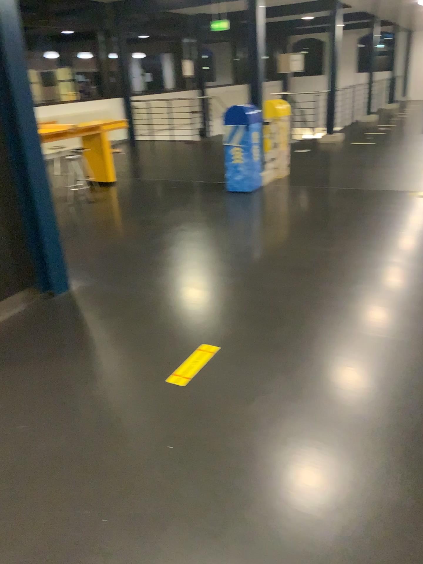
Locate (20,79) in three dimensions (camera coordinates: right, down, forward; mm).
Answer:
(-1229, -1266, 3020)

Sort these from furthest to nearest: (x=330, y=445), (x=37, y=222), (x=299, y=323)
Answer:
(x=37, y=222) > (x=299, y=323) > (x=330, y=445)

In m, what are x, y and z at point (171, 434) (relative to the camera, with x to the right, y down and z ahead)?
(-0.17, 0.69, 2.04)

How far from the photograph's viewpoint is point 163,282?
358 centimetres

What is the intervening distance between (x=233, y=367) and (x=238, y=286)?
1.04m

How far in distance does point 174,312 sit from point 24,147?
1.49 m

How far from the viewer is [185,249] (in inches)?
167

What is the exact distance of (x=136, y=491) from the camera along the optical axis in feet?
5.77

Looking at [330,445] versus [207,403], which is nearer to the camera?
[330,445]

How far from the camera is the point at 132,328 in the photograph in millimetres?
2934

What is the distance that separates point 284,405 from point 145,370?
0.77 meters

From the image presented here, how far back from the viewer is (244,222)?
4840 mm

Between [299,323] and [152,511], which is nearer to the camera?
[152,511]

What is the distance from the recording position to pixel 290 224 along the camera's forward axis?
15.4 feet

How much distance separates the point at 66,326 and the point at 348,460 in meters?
1.93

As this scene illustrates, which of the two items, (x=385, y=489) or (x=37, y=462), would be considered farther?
(x=37, y=462)

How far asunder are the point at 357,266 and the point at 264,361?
149 centimetres

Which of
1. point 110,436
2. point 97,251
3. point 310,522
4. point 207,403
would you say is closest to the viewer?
point 310,522

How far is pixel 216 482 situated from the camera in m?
1.77

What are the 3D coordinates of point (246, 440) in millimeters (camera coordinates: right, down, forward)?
(152, 692, 1968)

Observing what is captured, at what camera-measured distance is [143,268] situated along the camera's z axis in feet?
12.7

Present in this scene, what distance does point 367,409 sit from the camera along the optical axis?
2.11 metres

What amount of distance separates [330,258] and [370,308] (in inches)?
35.9
